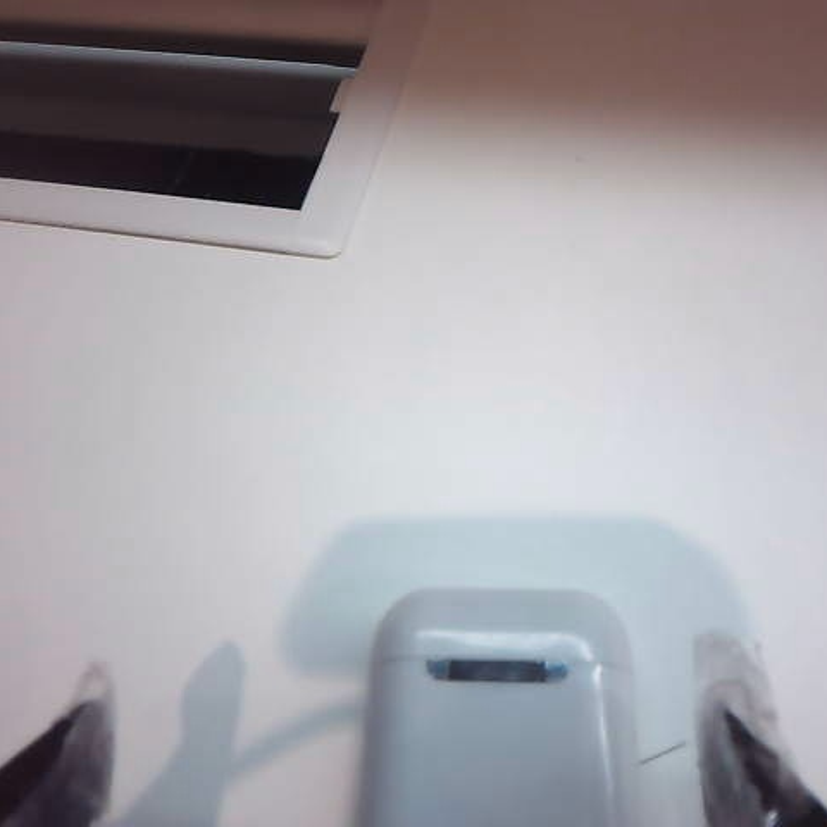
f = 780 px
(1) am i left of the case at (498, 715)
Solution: Yes.
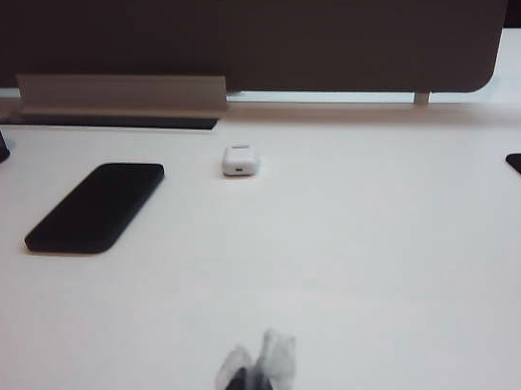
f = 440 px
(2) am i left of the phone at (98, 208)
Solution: No.
